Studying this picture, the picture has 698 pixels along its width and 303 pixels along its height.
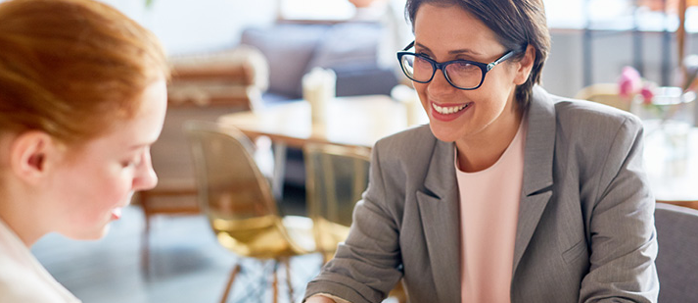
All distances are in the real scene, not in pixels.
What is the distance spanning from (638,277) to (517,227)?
0.23 metres

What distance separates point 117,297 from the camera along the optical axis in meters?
3.61

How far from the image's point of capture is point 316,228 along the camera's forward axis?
8.70 feet

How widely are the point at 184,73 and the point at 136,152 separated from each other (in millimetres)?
3045

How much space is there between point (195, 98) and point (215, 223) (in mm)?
1052

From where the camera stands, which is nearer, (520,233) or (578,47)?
(520,233)

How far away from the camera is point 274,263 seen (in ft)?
10.7

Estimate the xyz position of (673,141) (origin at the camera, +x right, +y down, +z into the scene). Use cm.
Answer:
(94, -3, 232)

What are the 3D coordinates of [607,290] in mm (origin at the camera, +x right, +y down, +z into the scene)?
(404, 217, 1257)

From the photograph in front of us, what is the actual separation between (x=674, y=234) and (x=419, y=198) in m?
0.47

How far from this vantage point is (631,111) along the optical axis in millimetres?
2536

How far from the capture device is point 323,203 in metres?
2.58

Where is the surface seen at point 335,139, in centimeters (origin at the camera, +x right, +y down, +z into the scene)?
(-5, -4, 292)

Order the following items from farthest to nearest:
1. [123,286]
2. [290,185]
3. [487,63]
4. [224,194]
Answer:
[290,185] > [123,286] > [224,194] > [487,63]

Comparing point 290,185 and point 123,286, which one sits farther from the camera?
point 290,185

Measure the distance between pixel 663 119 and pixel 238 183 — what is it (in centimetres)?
141

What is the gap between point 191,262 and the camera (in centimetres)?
407

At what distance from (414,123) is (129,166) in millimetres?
2117

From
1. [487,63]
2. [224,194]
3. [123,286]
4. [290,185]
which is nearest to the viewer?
[487,63]

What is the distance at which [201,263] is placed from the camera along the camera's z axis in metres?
4.05

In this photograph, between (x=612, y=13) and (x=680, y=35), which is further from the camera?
(x=612, y=13)

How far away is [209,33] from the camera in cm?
778

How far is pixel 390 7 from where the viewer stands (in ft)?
15.3
